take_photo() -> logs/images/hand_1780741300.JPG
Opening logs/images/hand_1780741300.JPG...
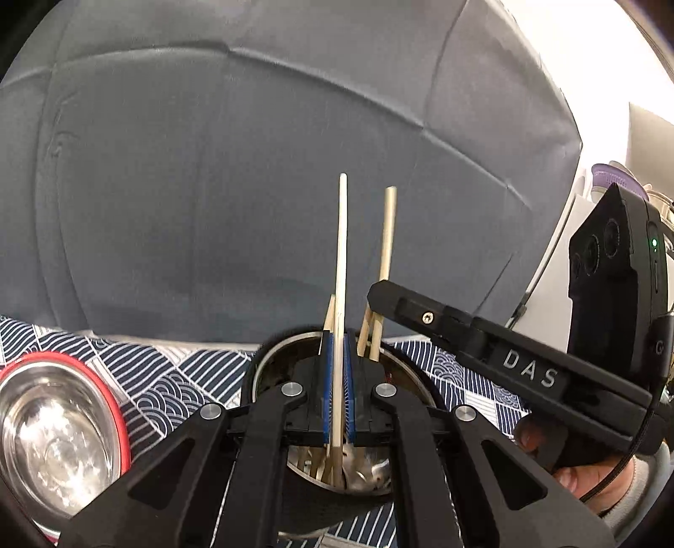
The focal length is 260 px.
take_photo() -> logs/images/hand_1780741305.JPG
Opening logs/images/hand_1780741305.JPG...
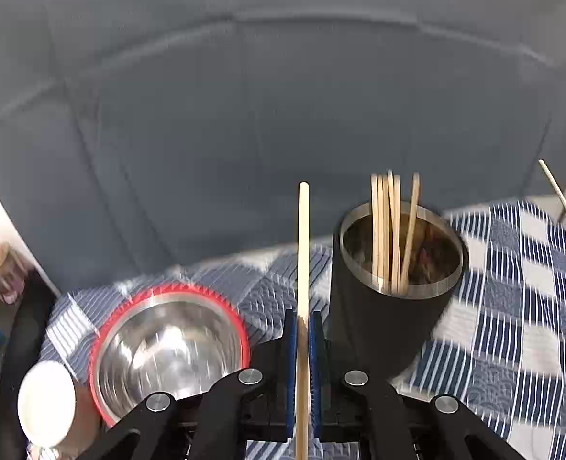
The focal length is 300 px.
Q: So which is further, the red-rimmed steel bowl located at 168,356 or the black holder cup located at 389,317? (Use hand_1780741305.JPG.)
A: The red-rimmed steel bowl, by depth.
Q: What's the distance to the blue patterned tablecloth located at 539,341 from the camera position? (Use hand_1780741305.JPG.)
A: Estimated at 26.5 centimeters.
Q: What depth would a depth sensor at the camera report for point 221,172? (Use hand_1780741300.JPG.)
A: 19.6 centimeters, roughly.
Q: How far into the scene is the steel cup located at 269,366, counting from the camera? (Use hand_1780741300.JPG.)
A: That's 12.1 centimeters.
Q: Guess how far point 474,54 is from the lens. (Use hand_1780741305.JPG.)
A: It's 28.6 centimeters away.
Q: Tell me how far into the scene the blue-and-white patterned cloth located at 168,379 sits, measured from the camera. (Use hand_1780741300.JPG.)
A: It's about 22.7 centimeters away.
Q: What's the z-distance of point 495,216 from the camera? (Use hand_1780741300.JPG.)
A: The depth is 36.9 centimeters.
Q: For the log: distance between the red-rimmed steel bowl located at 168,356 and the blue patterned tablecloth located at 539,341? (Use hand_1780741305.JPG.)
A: It's about 48.2 centimeters.
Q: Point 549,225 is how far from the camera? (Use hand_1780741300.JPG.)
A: Depth: 48.6 centimeters.
